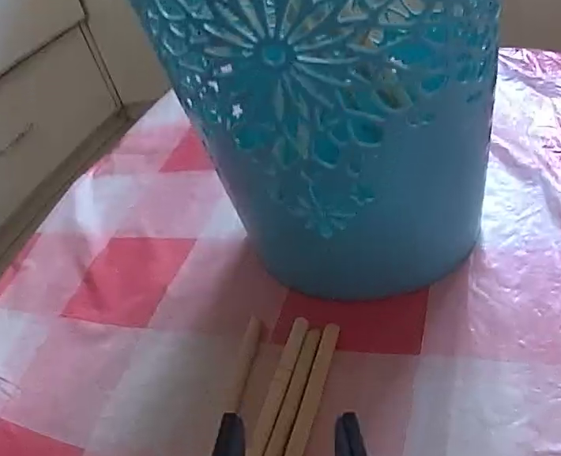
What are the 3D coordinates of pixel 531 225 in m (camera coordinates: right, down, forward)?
(0.104, -0.004, 0.184)

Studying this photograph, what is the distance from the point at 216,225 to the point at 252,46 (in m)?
0.130

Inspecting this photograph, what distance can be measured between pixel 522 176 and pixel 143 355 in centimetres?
18.5

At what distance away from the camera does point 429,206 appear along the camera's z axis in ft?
0.488

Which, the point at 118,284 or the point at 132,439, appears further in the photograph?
the point at 118,284

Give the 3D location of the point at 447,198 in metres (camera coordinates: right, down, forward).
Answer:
(0.053, -0.011, 0.150)

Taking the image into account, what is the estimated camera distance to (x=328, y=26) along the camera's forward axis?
0.106 metres

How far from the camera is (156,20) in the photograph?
12.5cm

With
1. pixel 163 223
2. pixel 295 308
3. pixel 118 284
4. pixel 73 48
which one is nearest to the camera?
pixel 295 308

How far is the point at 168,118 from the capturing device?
34.5cm

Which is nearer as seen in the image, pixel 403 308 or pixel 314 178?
pixel 314 178

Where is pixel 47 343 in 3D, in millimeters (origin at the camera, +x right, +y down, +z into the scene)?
(-107, 49, 199)

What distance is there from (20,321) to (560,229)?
0.831 ft

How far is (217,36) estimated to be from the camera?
115 millimetres

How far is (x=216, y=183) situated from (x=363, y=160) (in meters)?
0.142

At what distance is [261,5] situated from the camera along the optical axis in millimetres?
105

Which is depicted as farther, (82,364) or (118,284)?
(118,284)

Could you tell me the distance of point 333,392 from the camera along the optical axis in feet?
0.489

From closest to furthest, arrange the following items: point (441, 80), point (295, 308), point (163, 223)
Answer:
1. point (441, 80)
2. point (295, 308)
3. point (163, 223)

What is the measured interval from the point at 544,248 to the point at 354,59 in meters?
0.115

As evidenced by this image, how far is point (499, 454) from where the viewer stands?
117 mm

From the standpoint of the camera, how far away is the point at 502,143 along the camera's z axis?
9.12 inches

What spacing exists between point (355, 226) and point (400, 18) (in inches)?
2.64
